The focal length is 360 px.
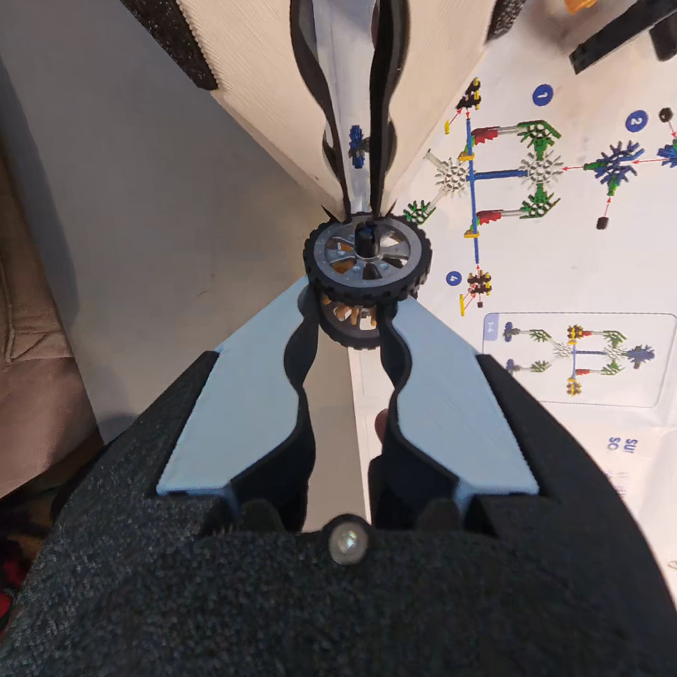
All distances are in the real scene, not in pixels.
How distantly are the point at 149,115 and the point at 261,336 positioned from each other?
134mm

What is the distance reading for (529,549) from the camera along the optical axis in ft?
0.184

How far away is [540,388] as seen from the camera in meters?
0.170

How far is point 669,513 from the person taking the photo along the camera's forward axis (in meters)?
0.180

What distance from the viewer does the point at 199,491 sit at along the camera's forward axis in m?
0.066

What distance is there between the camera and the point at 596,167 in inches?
4.96

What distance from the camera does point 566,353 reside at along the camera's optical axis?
15.9cm

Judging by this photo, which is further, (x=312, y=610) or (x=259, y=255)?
(x=259, y=255)

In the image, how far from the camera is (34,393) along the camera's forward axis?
0.784 feet

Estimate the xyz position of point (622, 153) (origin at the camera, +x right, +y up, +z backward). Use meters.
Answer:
(0.105, 0.069, -0.122)

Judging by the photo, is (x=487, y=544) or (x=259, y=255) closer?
(x=487, y=544)

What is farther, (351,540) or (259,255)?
(259,255)

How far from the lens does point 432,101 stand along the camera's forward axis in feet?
0.268

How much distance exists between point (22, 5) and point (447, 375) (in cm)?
23.5

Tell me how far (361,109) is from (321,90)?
0.062 metres

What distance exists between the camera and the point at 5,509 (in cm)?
161.6

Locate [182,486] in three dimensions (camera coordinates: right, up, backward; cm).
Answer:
(-2.7, -2.5, -6.6)

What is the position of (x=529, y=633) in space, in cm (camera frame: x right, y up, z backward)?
(2.3, -3.5, -4.5)

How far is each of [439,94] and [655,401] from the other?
167mm

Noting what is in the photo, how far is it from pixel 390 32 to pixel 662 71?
4.23 inches

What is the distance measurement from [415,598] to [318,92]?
10.0 centimetres
